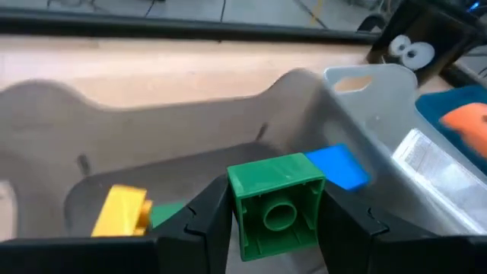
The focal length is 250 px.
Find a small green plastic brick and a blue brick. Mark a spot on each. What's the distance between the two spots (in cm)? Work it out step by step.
Small green plastic brick: pixel (275, 205), depth ≈ 9.3 cm
Blue brick: pixel (339, 167), depth ≈ 16.4 cm
Gap in the image plane ≈ 5.2 cm
Depth gap = 16.4 - 9.3 = 7.1 cm
Total distance = sqrt(gap in the image plane^2 + depth gap^2) = sqrt(5.2^2 + 7.1^2) = 8.8 cm
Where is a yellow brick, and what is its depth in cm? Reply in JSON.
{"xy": [122, 211], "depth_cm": 13.8}
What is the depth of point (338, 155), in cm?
17.0
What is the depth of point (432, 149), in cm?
22.2
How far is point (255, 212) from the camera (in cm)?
10.1
